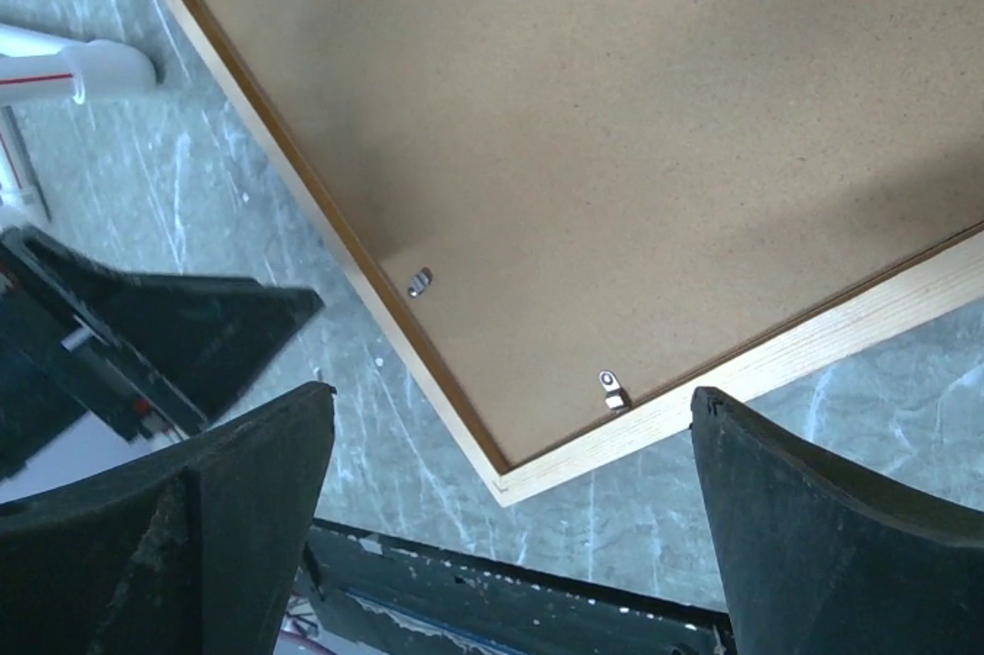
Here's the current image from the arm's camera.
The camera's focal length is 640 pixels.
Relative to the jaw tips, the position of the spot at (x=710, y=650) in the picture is lower.
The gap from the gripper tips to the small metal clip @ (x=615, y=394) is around 12.5 centimetres.
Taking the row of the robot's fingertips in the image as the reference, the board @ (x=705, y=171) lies above it.
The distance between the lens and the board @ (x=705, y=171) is 20.9 centimetres.
